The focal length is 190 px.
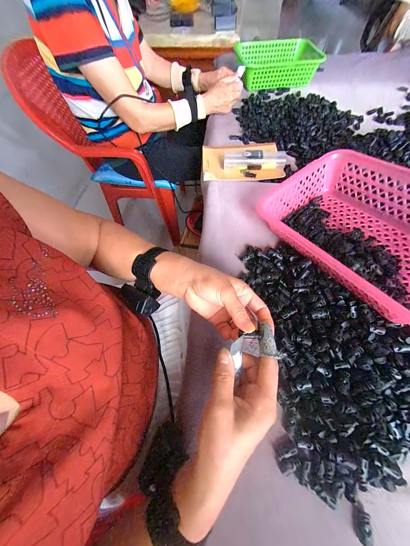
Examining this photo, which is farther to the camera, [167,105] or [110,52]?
[167,105]

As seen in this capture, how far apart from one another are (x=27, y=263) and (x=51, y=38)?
65.1 cm

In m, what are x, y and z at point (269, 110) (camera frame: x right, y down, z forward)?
(0.213, -0.538, 0.616)

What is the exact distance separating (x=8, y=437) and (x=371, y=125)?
3.351 ft

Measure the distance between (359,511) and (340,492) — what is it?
0.03 meters

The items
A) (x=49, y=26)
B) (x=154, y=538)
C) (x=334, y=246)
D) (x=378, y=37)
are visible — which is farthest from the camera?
(x=378, y=37)

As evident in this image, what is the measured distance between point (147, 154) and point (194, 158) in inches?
6.86

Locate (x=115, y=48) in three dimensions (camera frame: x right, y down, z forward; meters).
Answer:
(-0.228, -0.571, 0.476)

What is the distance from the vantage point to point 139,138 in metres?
0.64

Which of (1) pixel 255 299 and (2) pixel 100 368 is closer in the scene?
(2) pixel 100 368

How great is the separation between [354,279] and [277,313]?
116 mm

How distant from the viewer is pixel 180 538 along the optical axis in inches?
6.72

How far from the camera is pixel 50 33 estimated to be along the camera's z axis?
43.8cm

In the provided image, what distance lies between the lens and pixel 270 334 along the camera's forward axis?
0.22 meters

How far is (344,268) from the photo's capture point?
254 millimetres

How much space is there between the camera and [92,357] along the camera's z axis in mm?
187

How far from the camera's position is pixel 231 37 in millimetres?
1105

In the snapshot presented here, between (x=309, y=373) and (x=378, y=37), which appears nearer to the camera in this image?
(x=309, y=373)

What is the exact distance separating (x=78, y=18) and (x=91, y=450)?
763 mm

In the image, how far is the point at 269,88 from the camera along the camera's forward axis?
2.270ft

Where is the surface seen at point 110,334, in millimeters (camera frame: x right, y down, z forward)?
(-105, 68, 206)

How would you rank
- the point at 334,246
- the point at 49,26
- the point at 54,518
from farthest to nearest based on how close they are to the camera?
the point at 49,26 → the point at 334,246 → the point at 54,518

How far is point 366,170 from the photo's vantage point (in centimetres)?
34.1
